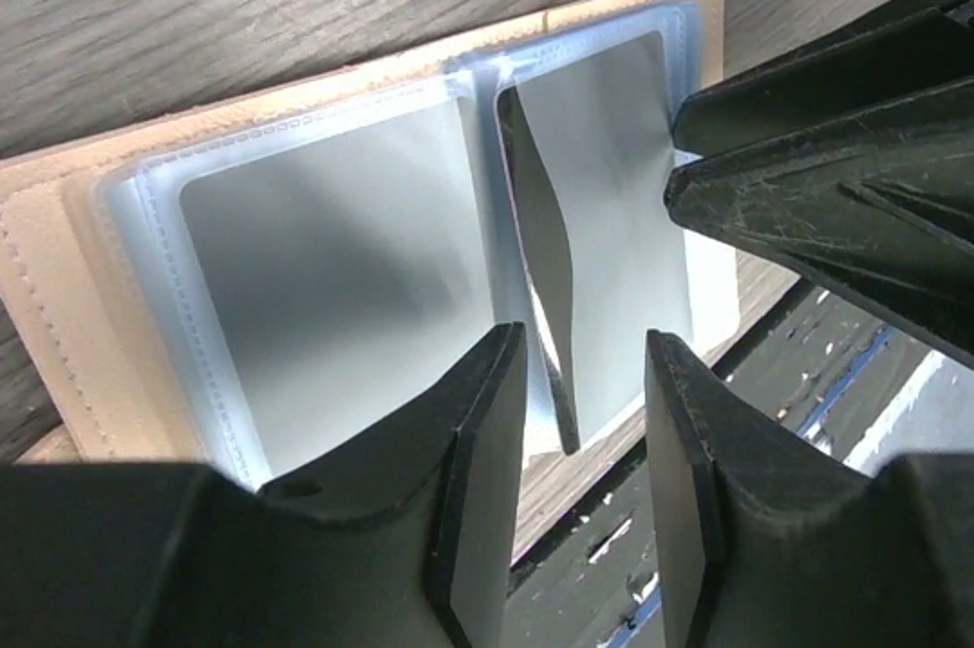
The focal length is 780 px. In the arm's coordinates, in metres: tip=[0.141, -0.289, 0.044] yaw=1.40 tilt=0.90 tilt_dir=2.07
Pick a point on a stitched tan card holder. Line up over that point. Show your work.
Stitched tan card holder: at (51, 251)
Going straight down, the gripper lands at: (490, 301)
Gap right in the image ≈ -0.074 m
Gap up in the image ≈ 0.031 m
Image right, in the arm's axes = (cos(yaw), sin(yaw)) = (cos(1.40), sin(1.40)) = (0.170, 0.985)
Image up, in the arm's axes = (-sin(yaw), cos(yaw)) = (-0.985, 0.170)
Move = gap right × image right + gap up × image up = -0.074 × (0.170, 0.985) + 0.031 × (-0.985, 0.170) = (-0.043, -0.068) m
Goal = tip + move = (0.141, -0.289) + (-0.043, -0.068) = (0.098, -0.357) m
Distance to move = √((-0.043)² + (-0.068)²) = 0.080 m
Already lined up (within 0.02 m)? 0.080 ≥ 0.02, so no
